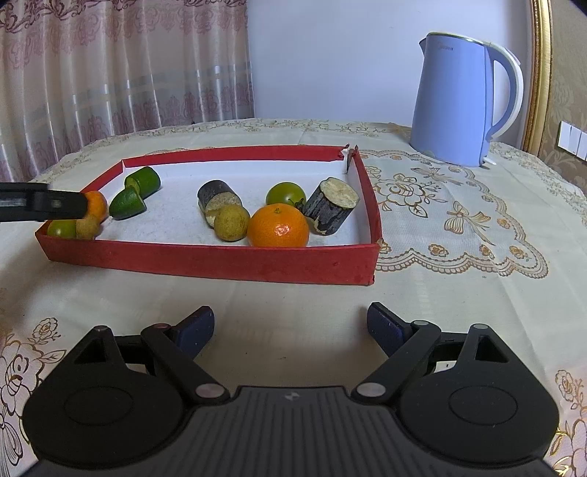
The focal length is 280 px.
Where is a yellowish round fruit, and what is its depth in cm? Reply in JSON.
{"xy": [231, 222], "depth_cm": 20.5}
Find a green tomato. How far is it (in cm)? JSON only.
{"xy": [286, 192], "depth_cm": 22.7}
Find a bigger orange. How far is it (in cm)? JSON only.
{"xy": [278, 224], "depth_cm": 18.5}
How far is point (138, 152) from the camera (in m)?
0.47
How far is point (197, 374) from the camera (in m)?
0.06
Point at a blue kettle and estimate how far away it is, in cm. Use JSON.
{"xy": [453, 128], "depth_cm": 36.2}
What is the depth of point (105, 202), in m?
0.25
